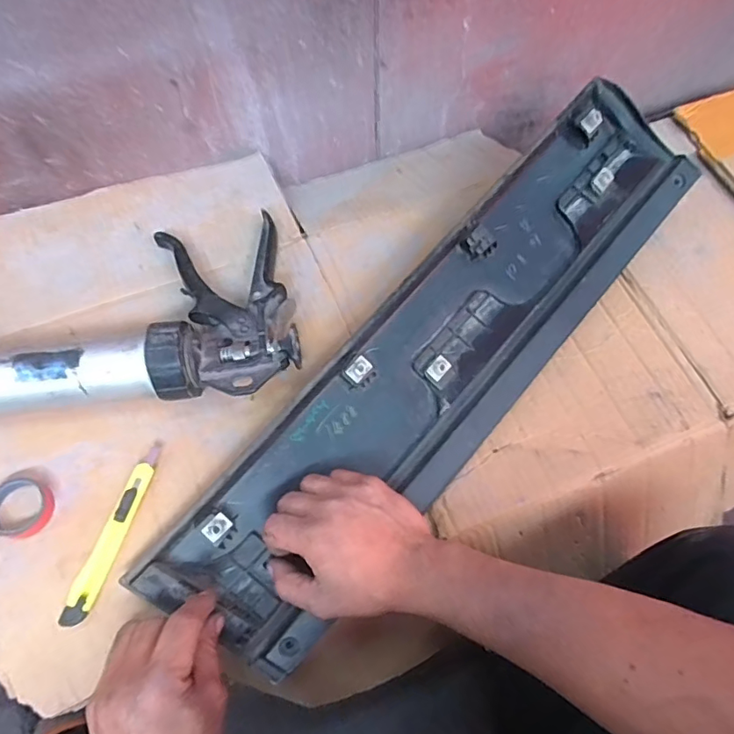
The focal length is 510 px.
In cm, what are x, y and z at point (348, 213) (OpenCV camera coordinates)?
(-1.9, -16.1, 56.3)

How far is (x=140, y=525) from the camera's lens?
15.95 inches

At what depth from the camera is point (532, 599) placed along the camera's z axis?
30.5 cm

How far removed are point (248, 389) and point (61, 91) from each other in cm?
31.0

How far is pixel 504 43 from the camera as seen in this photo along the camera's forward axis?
587 mm

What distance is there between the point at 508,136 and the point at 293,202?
319mm

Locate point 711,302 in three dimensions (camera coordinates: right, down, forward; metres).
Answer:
(0.339, -0.061, 0.488)

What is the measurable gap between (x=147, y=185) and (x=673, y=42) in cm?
65.1

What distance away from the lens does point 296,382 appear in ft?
1.511

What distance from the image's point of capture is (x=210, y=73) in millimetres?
508

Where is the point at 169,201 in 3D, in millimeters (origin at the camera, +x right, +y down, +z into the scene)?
(-205, -170, 562)

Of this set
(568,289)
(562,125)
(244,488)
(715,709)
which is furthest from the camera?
(562,125)

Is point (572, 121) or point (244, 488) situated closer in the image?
point (244, 488)

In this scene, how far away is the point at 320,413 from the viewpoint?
1.404ft

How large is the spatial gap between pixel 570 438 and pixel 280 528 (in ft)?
0.846

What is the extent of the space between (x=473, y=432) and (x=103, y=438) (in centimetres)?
31.7

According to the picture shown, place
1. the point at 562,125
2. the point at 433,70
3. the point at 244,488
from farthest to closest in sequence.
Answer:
1. the point at 433,70
2. the point at 562,125
3. the point at 244,488

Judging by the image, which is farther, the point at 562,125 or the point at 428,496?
the point at 562,125

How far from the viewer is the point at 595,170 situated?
49.8 centimetres

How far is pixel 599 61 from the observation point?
649mm

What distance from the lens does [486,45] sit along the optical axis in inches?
22.87

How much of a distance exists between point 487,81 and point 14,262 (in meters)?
0.551

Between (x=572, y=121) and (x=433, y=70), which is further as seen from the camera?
(x=433, y=70)
